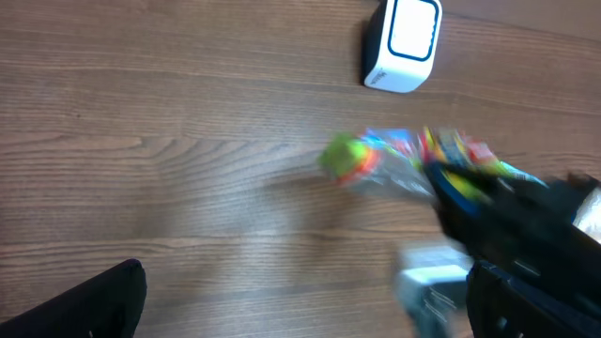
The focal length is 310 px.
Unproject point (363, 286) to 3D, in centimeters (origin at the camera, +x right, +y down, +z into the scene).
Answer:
(8.6, 16.4, 42.7)

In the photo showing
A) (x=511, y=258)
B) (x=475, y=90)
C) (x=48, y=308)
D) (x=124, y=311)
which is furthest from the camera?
(x=475, y=90)

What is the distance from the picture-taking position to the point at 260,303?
385 millimetres

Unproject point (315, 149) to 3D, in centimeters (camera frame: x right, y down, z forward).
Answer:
(1.8, -2.9, 43.9)

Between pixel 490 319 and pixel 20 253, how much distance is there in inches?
17.04

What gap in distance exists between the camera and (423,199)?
25.9cm

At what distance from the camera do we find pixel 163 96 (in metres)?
0.392

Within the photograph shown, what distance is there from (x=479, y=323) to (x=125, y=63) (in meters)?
0.445

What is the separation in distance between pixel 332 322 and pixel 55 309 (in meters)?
0.397

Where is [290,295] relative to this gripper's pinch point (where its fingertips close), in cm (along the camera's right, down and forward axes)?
(-1.5, 13.0, 30.1)

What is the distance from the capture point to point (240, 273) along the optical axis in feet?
1.260

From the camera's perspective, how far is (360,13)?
1.637 ft

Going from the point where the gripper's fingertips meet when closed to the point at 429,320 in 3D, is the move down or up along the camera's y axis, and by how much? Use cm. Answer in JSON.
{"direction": "down", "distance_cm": 5.4}

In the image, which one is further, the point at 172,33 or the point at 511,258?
the point at 172,33

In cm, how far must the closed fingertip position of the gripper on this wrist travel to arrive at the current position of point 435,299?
11.8

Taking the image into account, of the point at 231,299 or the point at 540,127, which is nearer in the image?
the point at 231,299

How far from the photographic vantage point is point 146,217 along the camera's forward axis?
36.4 cm

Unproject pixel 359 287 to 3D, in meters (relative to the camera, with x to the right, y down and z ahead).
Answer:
(0.079, 0.165, 0.425)

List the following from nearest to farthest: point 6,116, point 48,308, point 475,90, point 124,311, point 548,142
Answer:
1. point 48,308
2. point 124,311
3. point 6,116
4. point 475,90
5. point 548,142

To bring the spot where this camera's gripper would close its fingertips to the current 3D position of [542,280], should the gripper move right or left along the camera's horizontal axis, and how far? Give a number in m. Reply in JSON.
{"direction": "right", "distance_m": 0.140}

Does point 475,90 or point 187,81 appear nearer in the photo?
point 187,81

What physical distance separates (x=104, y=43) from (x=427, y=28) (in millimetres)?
434

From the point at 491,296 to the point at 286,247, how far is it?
0.343 m

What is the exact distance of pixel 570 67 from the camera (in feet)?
2.072

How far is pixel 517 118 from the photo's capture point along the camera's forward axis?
566 millimetres

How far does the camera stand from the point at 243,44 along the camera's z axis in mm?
434

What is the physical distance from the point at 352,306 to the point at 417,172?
24.9 cm
